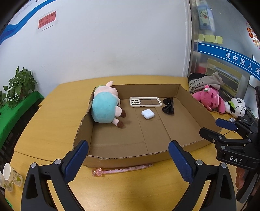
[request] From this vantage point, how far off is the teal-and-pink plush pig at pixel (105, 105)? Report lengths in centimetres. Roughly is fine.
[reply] Looks like 30 cm.
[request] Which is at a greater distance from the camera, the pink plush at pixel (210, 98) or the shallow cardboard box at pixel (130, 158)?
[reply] The farther one is the pink plush.
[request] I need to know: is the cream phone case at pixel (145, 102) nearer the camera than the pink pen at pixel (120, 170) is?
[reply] No.
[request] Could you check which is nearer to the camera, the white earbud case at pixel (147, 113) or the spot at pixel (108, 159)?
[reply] Going with the spot at pixel (108, 159).
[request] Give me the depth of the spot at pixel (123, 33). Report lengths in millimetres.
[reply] Approximately 650 mm.
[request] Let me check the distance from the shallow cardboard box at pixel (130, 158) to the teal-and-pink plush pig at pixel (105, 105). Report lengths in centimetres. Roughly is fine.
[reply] Roughly 18 cm in a straight line.
